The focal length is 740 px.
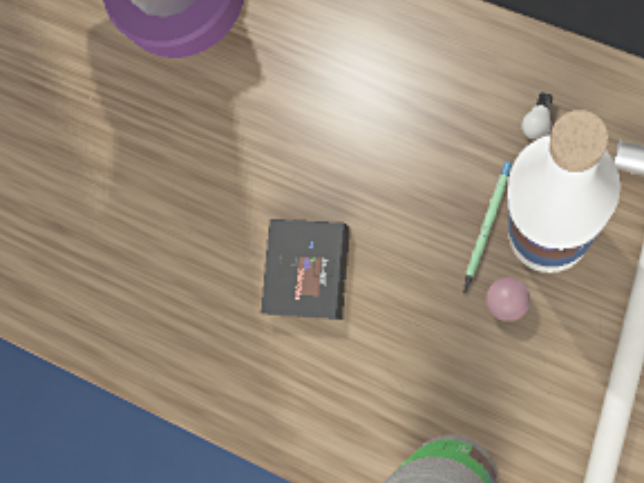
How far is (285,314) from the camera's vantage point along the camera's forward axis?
2.275 feet

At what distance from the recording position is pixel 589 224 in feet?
1.552

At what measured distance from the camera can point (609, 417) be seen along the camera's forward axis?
610 millimetres

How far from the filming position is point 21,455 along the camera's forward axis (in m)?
1.483

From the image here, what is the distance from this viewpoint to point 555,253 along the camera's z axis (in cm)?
54.7
